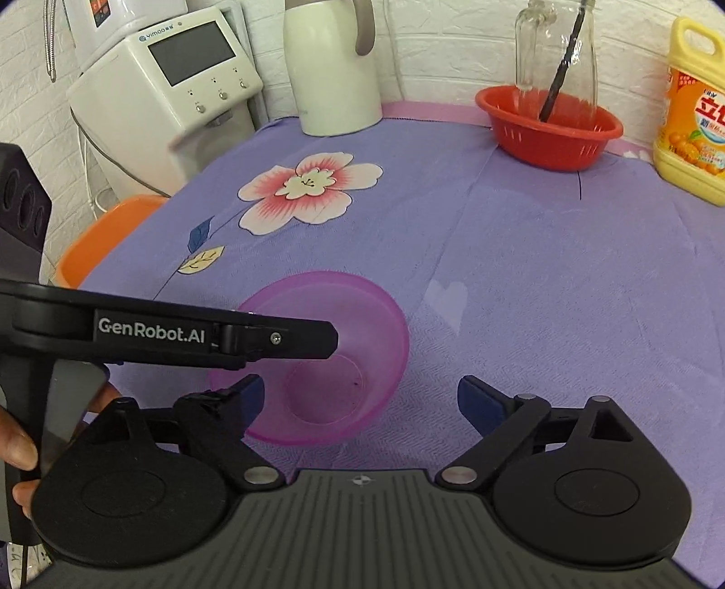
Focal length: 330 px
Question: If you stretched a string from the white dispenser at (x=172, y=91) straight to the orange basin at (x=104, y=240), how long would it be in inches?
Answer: Around 16.4 in

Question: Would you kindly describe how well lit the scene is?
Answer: The scene is brightly and fairly evenly lit.

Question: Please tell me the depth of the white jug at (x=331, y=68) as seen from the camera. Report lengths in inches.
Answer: Around 15.1 in

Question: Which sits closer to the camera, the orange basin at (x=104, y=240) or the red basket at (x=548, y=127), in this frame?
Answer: The red basket

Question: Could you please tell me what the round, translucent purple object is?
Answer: A bowl

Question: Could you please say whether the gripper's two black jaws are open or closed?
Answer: Open

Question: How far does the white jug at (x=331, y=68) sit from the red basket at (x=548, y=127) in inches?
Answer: Around 11.5 in

